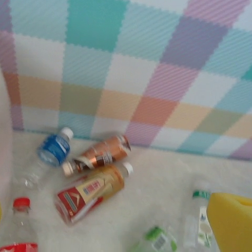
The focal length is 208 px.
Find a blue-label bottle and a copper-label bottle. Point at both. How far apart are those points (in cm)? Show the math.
Blue-label bottle: at (49, 152), depth: about 43.8 cm
Copper-label bottle: at (102, 152), depth: about 47.4 cm
Offset in the image plane: about 11.2 cm
Depth offset = 47.4 - 43.8 = 3.6 cm
Distance = sqrt(offset in the image plane^2 + depth offset^2) = sqrt(11.2^2 + 3.6^2) = 11.8 cm
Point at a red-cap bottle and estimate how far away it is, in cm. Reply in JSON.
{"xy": [20, 231], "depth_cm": 35.0}
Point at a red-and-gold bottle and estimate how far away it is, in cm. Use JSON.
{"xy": [89, 191], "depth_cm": 39.9}
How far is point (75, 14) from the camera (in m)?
0.32
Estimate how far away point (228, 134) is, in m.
0.56
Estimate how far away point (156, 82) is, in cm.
42.3
